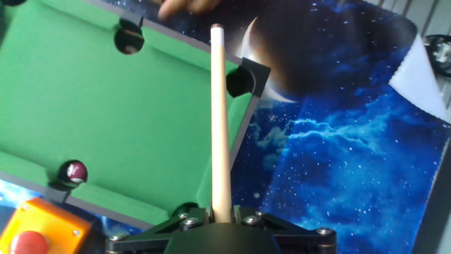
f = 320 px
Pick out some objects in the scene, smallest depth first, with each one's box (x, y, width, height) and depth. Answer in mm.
orange box with red button: [0, 198, 92, 56]; 357 mm
maroon billiard ball: [67, 162, 20, 21]; 374 mm
green mini pool table: [0, 0, 270, 229]; 377 mm

